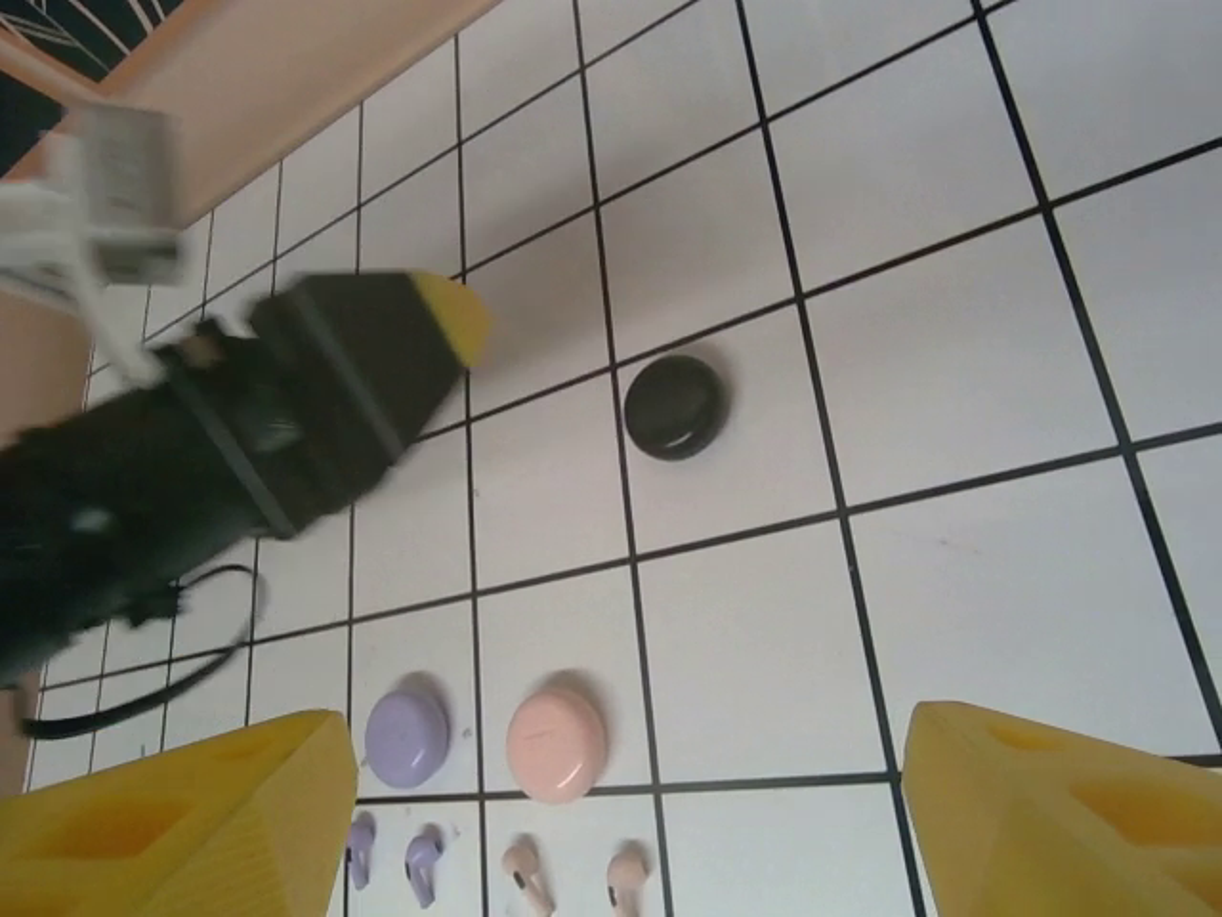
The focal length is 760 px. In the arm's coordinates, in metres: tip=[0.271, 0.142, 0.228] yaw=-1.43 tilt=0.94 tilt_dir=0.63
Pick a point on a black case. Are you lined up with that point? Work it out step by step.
Black case: pixel (674, 405)
Going straight down, the gripper lands at: (961, 724)
Gap right in the picture ≈ -0.095 m
Gap up in the picture ≈ 0.138 m
Picture right, in the arm's axes = (cos(yaw), sin(yaw)) = (cos(-1.43), sin(-1.43)) = (0.140, -0.990)
Picture up, in the arm's axes = (-sin(yaw), cos(yaw)) = (0.990, 0.140)
Move = gap right × picture right + gap up × picture up = -0.095 × (0.140, -0.990) + 0.138 × (0.990, 0.140) = (0.123, 0.113) m
New position = tip + move = (0.271, 0.142) + (0.123, 0.113) = (0.394, 0.255) m
Length of the move = √(0.123² + 0.113²) = 0.167 m
Lined up (within 0.02 m)? 0.167 ≥ 0.02, so no
